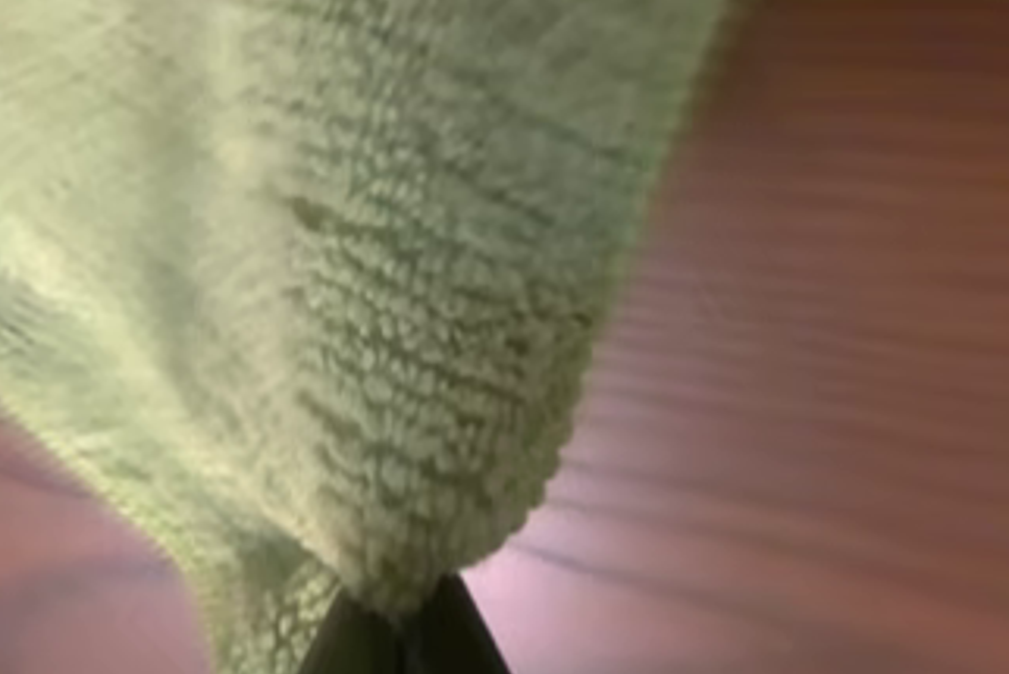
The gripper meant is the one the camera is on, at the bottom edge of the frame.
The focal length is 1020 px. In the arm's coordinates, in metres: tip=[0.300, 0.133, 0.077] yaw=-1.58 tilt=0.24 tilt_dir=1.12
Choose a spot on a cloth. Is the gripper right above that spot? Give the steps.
Cloth: pixel (151, 36)
Where the gripper would land: (495, 319)
Error right in the picture ≈ -0.056 m
Error up in the picture ≈ 0.048 m
Picture right, in the arm's axes = (cos(yaw), sin(yaw)) = (cos(-1.58), sin(-1.58)) = (-0.009, -1.000)
Picture up, in the arm's axes = (-sin(yaw), cos(yaw)) = (1.000, -0.009)
Move = error right * picture right + error up * picture up = -0.056 * (-0.009, -1.000) + 0.048 * (1.000, -0.009) = (0.049, 0.056) m
New position = tip + move = (0.300, 0.133) + (0.049, 0.056) = (0.349, 0.189) m
Length of the move = sqrt(0.049^2 + 0.056^2) = 0.074 m
Lined up (within 0.02 m)? 0.074 >= 0.02, so no
